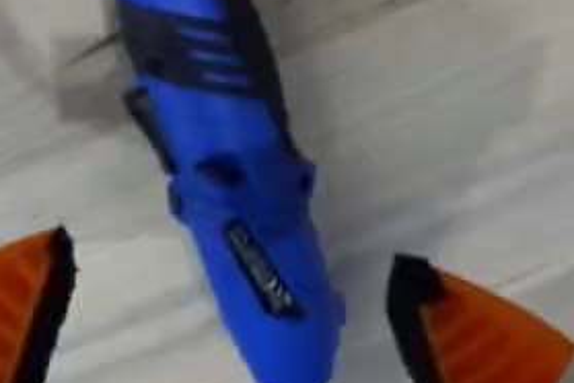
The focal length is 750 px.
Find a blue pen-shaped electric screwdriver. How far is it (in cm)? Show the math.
Pixel: (206, 108)
Edges: (169, 186), (291, 142)
Span in pixels = √((291 − 169)² + (186 − 142)²) = 130 px
Physical span ≈ 4.8 cm
Distance = focal length × physical span ÷ span in pixels = 750 × 4.8 ÷ 130 = 27.7 cm
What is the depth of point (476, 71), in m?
0.30
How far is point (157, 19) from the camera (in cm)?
24.9
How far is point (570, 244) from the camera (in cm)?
33.9
